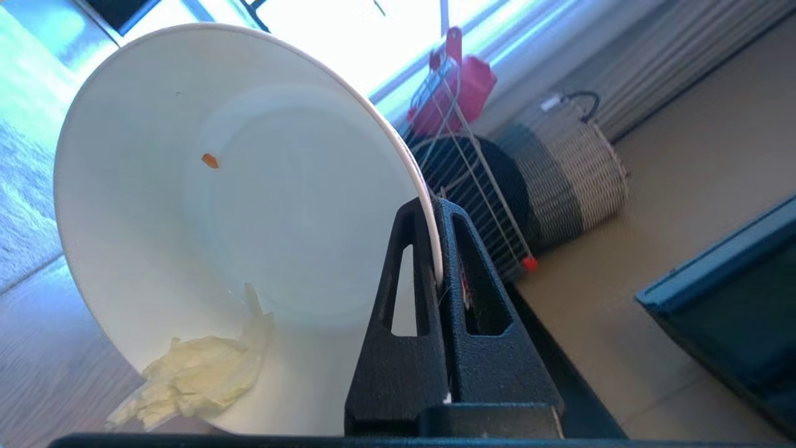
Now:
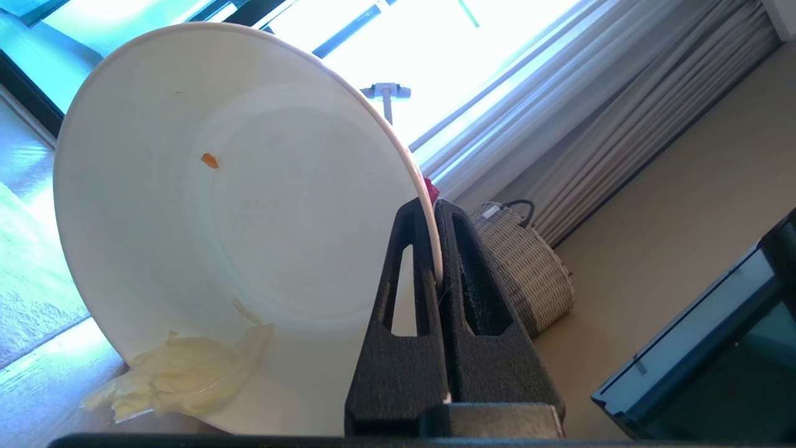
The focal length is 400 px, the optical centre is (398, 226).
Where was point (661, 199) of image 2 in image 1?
[747, 96]
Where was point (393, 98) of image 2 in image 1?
out of view
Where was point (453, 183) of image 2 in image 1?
[509, 69]
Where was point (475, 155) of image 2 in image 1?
[537, 38]
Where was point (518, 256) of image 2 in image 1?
[575, 154]
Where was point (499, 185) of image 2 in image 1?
[561, 72]
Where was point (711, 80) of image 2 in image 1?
out of view
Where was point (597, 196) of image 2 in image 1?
[669, 91]
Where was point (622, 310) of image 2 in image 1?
[677, 215]
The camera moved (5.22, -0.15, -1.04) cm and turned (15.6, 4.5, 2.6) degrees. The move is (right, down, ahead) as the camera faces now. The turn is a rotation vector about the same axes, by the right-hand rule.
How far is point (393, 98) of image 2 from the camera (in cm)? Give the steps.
In image 1: out of view, so can't triangulate
Depth ≈ 167.7 cm
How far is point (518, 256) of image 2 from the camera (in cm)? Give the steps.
In image 1: (575, 154)
Lens distortion: small
Corrected for the turn = (575, 154) rotated by (-15.6, -4.5, -2.6) degrees = (536, 257)
Parallax in x = 536 − 518 = 18 px
Pixels from centre = 536 − 398 = 138 px
Depth = (focal length × move right − pixels from centre × move ahead) ÷ parallax = (400 × 5.22 − 138 × (-1.04)) ÷ 18 = (2088 − (-143.52)) ÷ 18 = 2231.52 ÷ 18 = 124.0 cm
